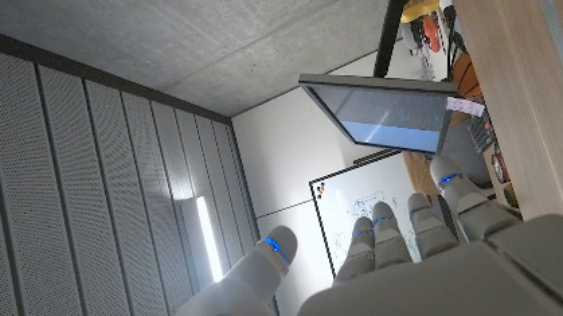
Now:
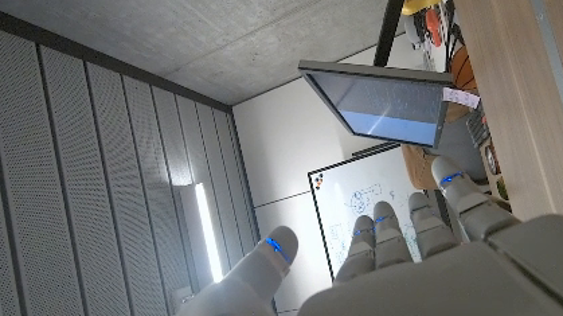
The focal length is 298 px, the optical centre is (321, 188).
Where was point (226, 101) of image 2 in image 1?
[225, 113]
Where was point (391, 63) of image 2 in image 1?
[391, 73]
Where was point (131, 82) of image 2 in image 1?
[129, 98]
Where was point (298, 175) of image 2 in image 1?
[300, 184]
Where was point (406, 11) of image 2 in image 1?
[404, 19]
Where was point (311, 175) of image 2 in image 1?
[312, 184]
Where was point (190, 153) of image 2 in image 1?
[190, 165]
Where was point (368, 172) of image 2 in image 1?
[371, 180]
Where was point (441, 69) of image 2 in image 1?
[441, 75]
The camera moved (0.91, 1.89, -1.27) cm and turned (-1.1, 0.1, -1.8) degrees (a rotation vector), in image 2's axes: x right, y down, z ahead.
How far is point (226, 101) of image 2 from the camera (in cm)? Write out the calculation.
Match in image 1: (225, 113)
Lens distortion: small, but non-square pixels can throw off triangulation
Depth ≈ 260.6 cm
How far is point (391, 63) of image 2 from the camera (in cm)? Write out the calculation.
Match in image 1: (391, 73)
Lens distortion: small, but non-square pixels can throw off triangulation
Depth ≈ 229.6 cm
